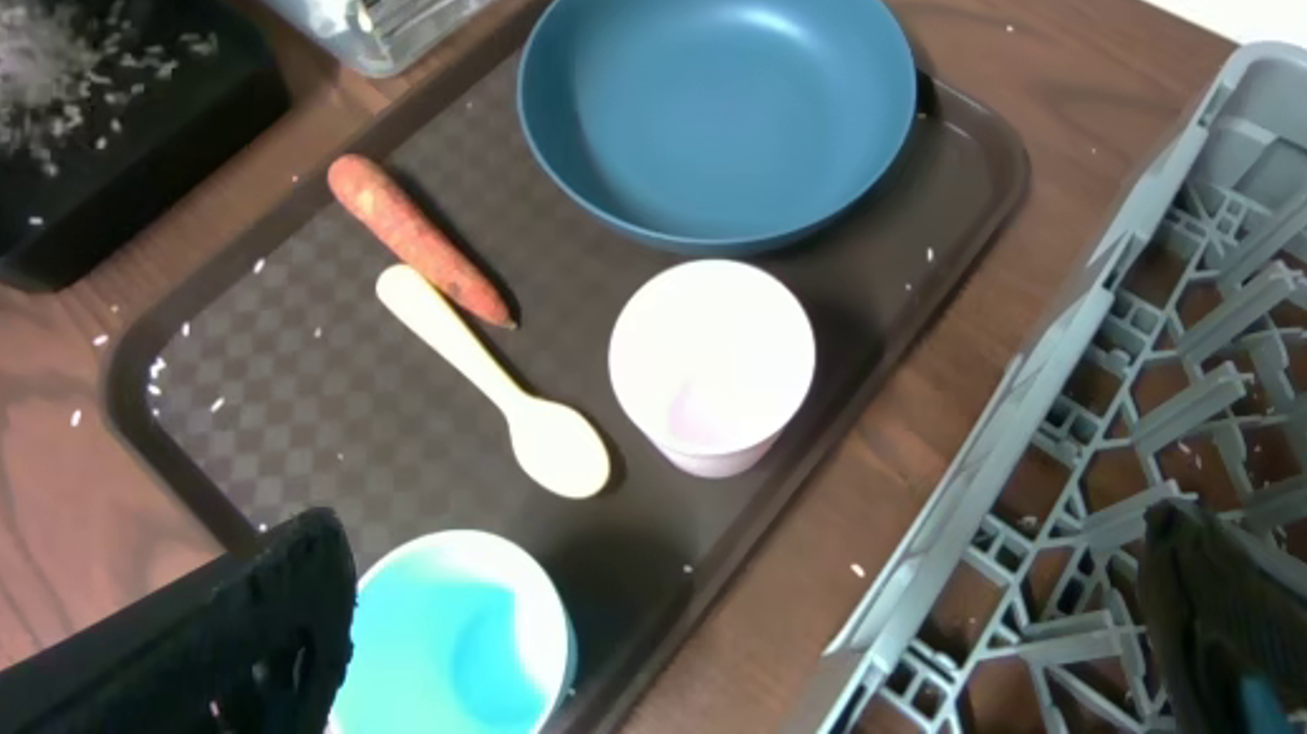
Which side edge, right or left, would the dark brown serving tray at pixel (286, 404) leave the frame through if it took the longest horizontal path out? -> right
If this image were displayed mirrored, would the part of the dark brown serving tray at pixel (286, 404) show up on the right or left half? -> right
